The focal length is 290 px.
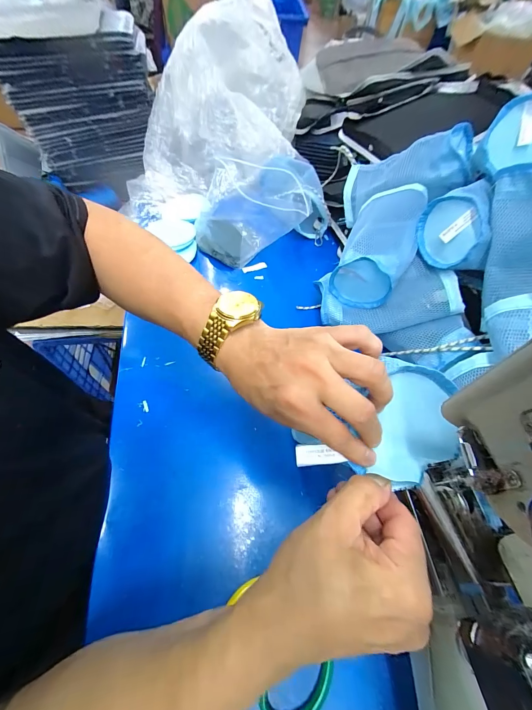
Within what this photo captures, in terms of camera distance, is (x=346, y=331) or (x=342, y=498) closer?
(x=342, y=498)

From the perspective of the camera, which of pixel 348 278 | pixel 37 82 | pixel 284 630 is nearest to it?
pixel 284 630

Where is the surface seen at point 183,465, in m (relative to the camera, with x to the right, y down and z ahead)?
(-0.111, 0.149, 0.385)

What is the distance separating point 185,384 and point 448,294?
0.414 meters

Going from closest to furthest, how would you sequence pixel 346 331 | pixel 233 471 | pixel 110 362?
1. pixel 346 331
2. pixel 233 471
3. pixel 110 362

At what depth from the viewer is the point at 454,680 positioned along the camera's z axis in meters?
0.175

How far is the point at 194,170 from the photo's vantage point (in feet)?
2.468

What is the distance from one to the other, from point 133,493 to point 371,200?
58.5 cm

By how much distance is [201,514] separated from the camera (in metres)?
0.351

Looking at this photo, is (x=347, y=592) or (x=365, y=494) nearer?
(x=347, y=592)

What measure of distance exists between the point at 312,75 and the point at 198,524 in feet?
4.328

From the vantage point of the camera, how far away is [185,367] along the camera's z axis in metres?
0.466

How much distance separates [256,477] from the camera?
377mm

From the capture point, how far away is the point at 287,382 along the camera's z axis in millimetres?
192

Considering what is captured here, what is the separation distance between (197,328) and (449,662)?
0.933ft

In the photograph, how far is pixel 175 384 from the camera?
1.474 feet

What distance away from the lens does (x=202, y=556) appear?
0.321 m

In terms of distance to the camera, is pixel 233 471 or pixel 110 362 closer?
pixel 233 471

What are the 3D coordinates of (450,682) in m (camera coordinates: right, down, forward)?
(0.114, 0.202, 0.176)

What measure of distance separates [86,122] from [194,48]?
32.1 centimetres

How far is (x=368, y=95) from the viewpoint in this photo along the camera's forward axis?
0.759 metres

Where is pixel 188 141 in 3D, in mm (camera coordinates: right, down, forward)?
(-194, -531, 713)

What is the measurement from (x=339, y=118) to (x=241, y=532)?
3.409 ft
